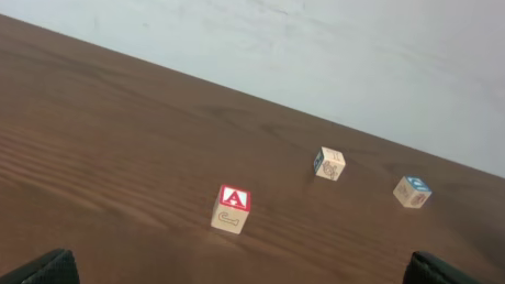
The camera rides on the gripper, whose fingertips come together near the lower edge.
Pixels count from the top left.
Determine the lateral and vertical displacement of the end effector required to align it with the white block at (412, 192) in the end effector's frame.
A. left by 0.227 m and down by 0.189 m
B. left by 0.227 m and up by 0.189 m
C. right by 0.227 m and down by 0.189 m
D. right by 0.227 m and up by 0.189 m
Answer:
C
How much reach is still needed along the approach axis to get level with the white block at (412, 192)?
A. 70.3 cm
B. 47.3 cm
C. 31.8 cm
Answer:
C
